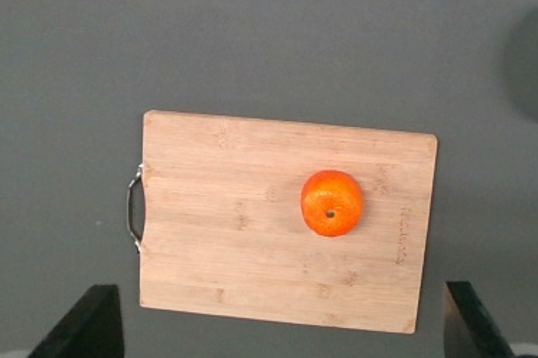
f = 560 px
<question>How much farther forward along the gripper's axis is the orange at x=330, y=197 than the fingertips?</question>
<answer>410 mm</answer>
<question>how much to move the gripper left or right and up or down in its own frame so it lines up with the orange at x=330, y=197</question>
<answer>Right: 21 mm, down: 65 mm</answer>
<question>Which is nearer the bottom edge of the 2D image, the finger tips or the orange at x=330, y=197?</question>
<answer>The finger tips</answer>
